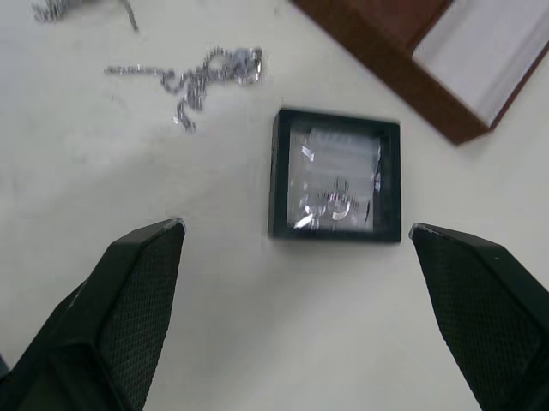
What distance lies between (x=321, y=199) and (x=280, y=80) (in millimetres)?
74

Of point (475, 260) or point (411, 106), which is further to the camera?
point (411, 106)

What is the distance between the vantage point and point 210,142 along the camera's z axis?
7.15 inches

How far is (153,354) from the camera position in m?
0.076

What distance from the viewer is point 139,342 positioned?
0.225ft

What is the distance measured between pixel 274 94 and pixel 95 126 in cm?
9.7

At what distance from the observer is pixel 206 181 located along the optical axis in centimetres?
17.8

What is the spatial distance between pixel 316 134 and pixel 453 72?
10.0 centimetres

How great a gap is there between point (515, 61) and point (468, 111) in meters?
0.066

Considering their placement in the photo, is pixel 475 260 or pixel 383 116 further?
pixel 383 116

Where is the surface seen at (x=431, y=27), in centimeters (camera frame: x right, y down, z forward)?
(8.9, -10.1, 18.6)

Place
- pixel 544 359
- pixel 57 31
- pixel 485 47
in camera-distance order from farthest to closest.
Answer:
pixel 485 47, pixel 57 31, pixel 544 359

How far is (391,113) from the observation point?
8.10 inches

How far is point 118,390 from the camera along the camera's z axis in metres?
0.061

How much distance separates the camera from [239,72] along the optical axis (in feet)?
0.619

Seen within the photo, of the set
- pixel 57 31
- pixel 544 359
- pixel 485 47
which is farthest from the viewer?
pixel 485 47

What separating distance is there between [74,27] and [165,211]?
0.110 m

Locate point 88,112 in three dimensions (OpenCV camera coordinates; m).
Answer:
(-0.096, -0.049, 0.172)

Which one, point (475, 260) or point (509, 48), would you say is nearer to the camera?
point (475, 260)

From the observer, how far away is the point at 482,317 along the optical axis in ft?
0.231

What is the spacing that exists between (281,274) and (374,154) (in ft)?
0.288

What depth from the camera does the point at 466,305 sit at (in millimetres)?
76

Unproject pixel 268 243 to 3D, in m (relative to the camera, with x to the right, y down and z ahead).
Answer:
(-0.002, 0.020, 0.179)
